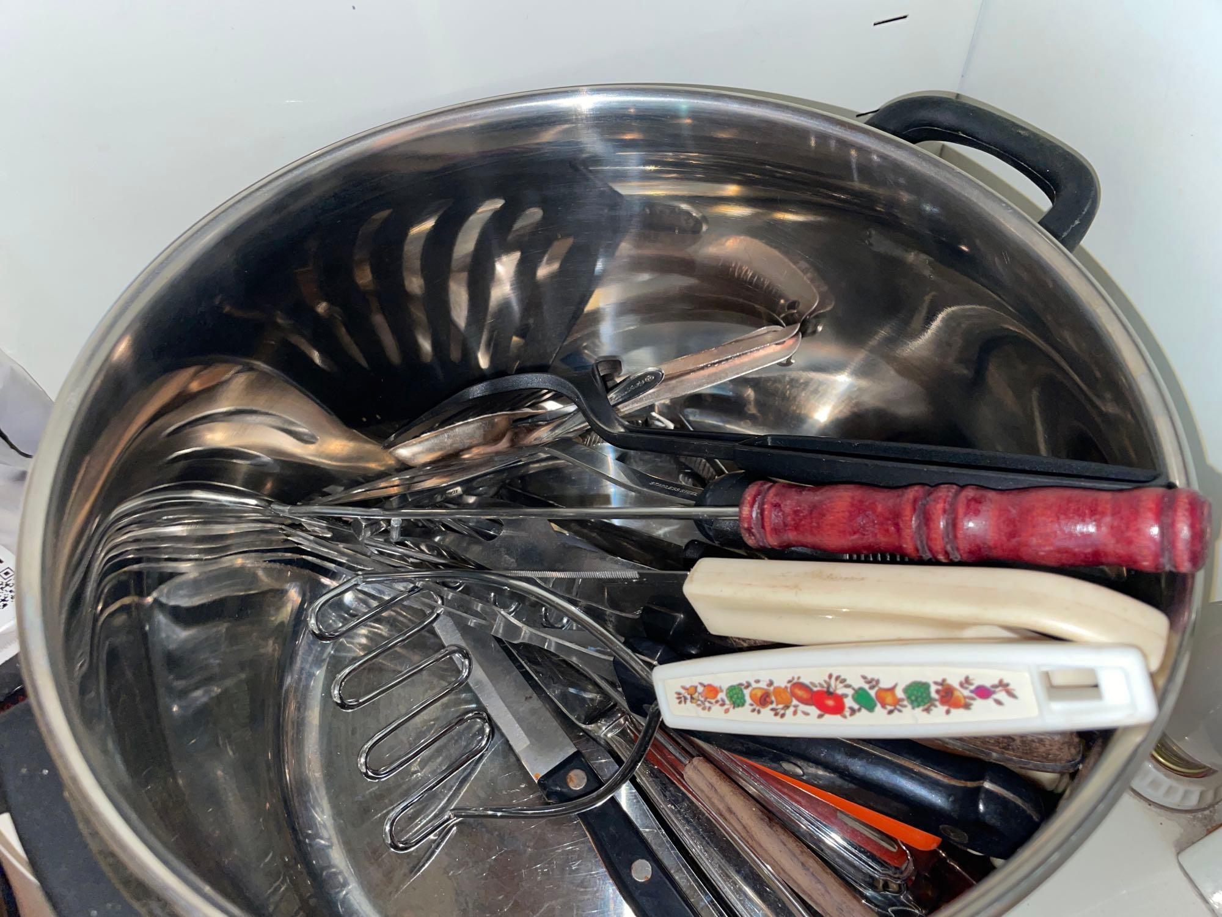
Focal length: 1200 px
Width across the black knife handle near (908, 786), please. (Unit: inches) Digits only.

0.9

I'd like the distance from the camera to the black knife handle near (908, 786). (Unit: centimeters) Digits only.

34.4

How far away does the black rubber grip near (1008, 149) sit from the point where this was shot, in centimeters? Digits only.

39.3

